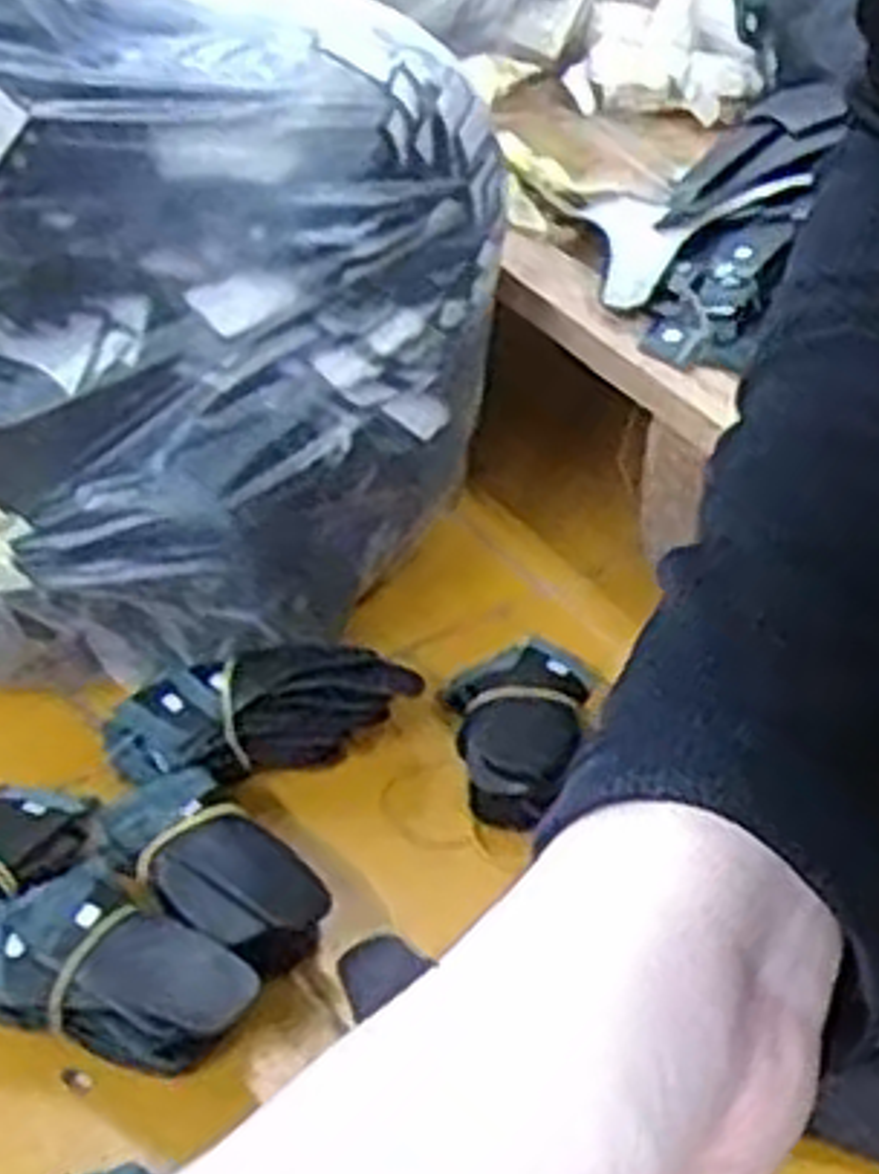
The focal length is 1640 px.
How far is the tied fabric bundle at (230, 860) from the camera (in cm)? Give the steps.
Endpoints: (126, 792), (315, 949)
Real span ≈ 8.5 cm
Span in pixels = √((315 - 126)² + (949 - 792)²) = 246 px
Distance from the camera = focal length · real span / span in pixels = 1640 · 8.5 / 246 = 56.7 cm
